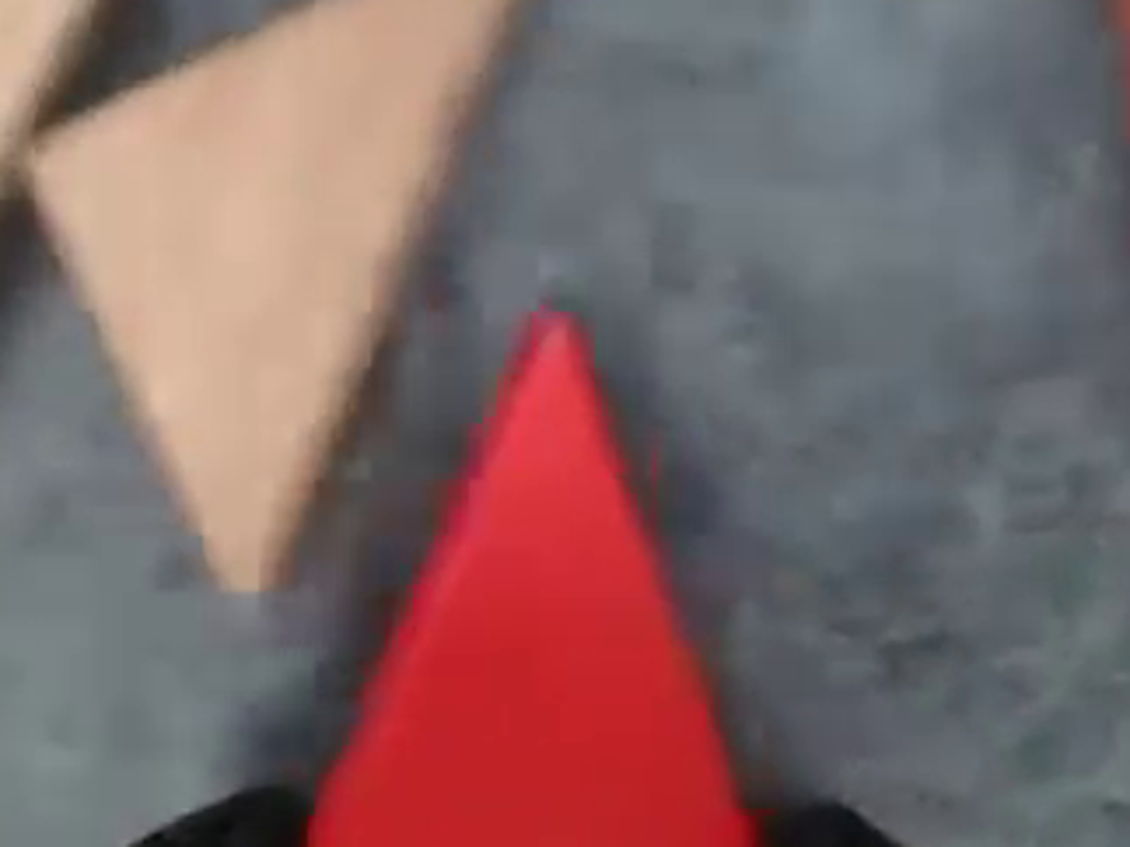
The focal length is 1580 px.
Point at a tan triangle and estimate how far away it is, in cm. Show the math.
Pixel: (257, 239)
Endpoints: (71, 120), (406, 261)
Apparent size = sqrt((406 - 71)^2 + (261 - 120)^2) = 363 px
Physical size ≈ 2.2 cm
Depth = focal length * physical size / apparent size = 1580 * 2.2 / 363 = 9.6 cm
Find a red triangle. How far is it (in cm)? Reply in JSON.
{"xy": [537, 628], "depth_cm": 10.6}
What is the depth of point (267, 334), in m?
0.100
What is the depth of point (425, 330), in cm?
10.9
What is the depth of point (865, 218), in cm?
10.6
